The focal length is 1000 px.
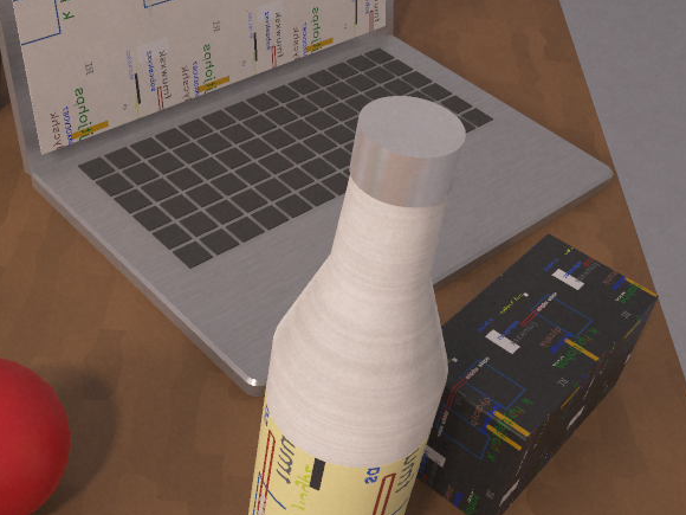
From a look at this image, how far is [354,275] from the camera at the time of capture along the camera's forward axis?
0.299 m

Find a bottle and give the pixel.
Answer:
[361,347]

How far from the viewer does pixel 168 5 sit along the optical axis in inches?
23.97

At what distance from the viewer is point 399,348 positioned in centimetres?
31.0

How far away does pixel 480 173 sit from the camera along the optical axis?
0.647 m

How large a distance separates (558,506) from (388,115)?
265 millimetres

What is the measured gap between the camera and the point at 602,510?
478mm

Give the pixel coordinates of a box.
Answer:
[528, 373]

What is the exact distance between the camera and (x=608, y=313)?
48.1 centimetres

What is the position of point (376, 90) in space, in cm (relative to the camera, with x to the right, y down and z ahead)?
(2.4, -11.7, 70.3)

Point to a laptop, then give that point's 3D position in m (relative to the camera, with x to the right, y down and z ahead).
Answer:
(241, 124), at (-0.066, -0.087, 0.651)

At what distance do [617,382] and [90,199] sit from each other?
31.1cm

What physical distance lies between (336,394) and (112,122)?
35.3cm

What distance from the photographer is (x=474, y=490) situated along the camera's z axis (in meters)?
0.452

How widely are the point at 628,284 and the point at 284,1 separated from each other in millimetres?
314

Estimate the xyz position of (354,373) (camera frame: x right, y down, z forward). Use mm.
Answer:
(3, 36, 311)

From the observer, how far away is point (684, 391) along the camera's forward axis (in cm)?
54.5
